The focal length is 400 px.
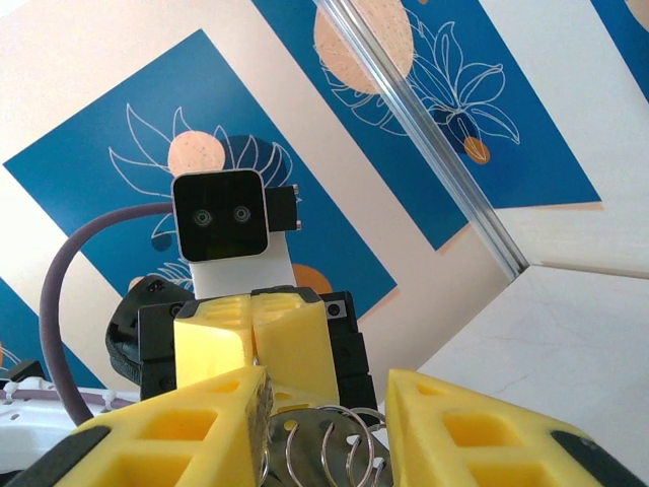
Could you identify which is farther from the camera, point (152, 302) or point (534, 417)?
point (152, 302)

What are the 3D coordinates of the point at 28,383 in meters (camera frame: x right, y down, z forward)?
(-0.264, 0.125, 0.355)

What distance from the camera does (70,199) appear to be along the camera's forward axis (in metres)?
0.687

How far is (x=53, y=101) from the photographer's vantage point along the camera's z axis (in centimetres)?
67.7

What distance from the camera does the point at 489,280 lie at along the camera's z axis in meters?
0.861

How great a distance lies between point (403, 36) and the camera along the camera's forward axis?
69.1 cm

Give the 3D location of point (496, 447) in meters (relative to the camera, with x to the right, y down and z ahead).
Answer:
(0.026, 0.031, 0.060)

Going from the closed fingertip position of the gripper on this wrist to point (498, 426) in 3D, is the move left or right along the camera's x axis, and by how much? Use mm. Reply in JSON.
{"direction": "right", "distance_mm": 29}

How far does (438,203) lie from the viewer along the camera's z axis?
2.725 ft

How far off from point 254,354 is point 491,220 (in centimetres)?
81.6

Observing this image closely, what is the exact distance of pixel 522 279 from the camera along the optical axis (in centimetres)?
77.9

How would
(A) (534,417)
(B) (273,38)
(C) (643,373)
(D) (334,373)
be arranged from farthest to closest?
(B) (273,38) > (C) (643,373) > (D) (334,373) > (A) (534,417)

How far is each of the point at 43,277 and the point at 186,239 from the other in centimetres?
65.2

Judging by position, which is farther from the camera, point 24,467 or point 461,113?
point 461,113

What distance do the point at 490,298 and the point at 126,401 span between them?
2.471 ft

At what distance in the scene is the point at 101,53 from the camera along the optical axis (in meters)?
0.691

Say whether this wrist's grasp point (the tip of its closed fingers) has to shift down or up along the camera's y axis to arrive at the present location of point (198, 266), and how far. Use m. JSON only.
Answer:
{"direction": "up", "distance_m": 0.023}

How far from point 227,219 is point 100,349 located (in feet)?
2.151

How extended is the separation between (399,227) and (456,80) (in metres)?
0.293

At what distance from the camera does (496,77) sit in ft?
1.915

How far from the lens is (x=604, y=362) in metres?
0.502

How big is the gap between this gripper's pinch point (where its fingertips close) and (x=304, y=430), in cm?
3.0

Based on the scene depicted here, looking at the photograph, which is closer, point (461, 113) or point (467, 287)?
point (461, 113)

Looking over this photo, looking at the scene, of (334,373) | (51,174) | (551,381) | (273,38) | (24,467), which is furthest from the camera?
(273,38)

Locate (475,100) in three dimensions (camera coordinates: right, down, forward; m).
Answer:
(0.252, -0.235, 0.654)

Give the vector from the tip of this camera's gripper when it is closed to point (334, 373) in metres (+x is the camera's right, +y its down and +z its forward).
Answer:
(0.002, 0.008, 0.032)

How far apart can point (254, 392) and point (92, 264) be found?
0.734 m
